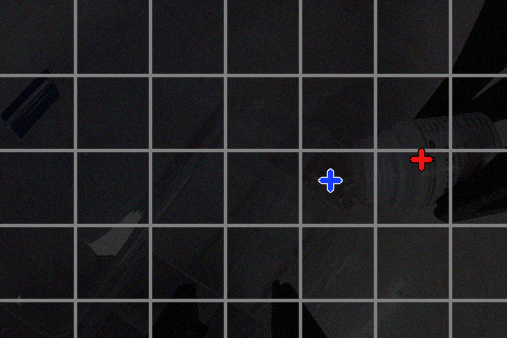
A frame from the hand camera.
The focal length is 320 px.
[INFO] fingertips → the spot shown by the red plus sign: 8 cm
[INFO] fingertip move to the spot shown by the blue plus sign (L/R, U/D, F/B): right by 4 cm, up by 1 cm, forward by 5 cm
